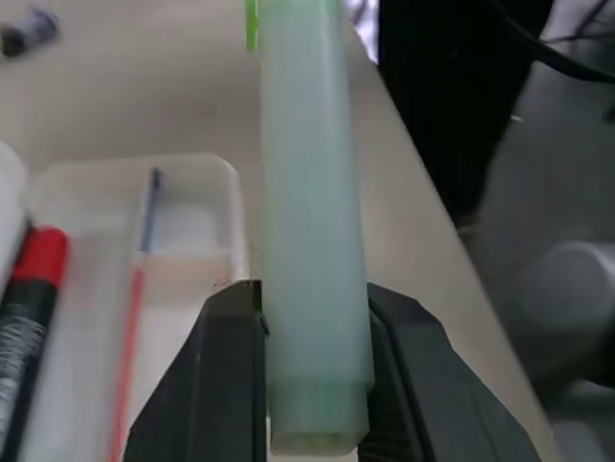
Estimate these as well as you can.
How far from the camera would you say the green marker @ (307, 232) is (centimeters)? 8.5cm
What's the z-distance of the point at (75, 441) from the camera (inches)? 6.6in
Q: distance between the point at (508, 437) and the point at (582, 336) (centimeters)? 37.6cm
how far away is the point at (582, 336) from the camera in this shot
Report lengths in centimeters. 40.1cm
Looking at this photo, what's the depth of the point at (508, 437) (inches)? 2.5in
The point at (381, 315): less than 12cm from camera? yes
